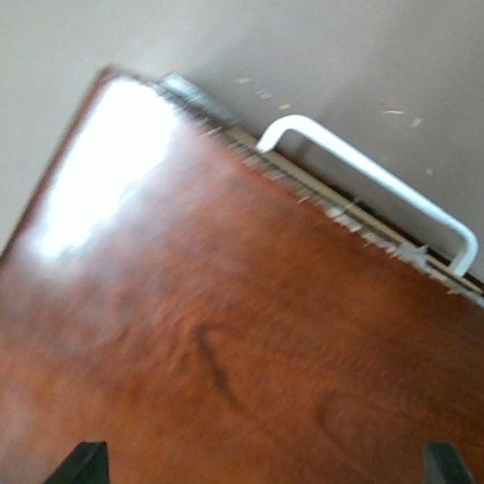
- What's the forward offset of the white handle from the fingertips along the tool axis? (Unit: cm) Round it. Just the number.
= 19
